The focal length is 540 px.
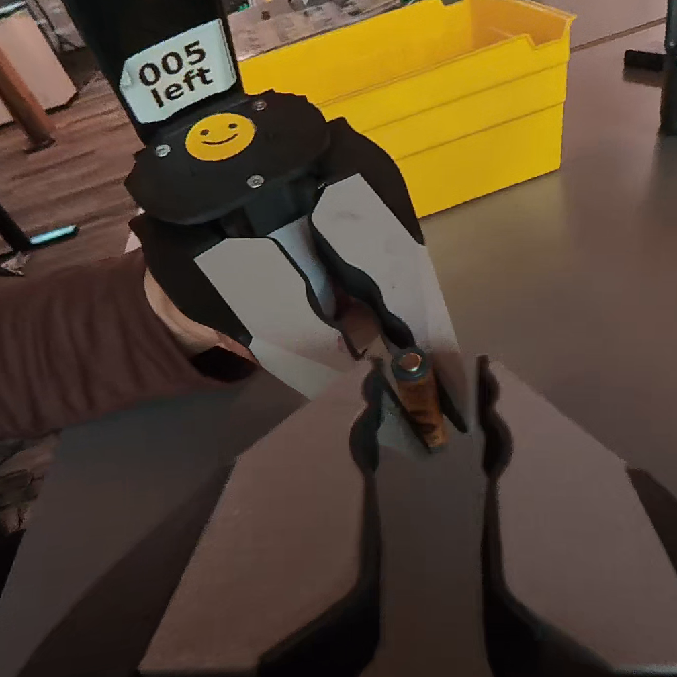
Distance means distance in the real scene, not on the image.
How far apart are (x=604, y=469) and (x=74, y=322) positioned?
0.319 meters

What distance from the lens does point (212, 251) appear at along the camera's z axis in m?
0.197

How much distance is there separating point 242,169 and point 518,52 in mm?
259

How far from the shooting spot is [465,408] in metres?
0.154

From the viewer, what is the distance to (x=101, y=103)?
18.728ft

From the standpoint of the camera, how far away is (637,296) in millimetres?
290

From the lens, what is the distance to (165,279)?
0.637 feet

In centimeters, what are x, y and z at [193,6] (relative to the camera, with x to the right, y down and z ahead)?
(-4.1, -10.0, 19.5)

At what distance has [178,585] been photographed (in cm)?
7.4

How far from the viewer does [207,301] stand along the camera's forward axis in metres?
0.186

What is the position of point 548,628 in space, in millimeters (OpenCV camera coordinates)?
(26, 36, 59)

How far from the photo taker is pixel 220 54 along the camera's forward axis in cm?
21.5

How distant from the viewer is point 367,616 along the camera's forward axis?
67 mm

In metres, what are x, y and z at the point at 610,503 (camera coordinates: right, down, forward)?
(0.044, 0.027, 0.078)

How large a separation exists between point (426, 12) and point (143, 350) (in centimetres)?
41.7
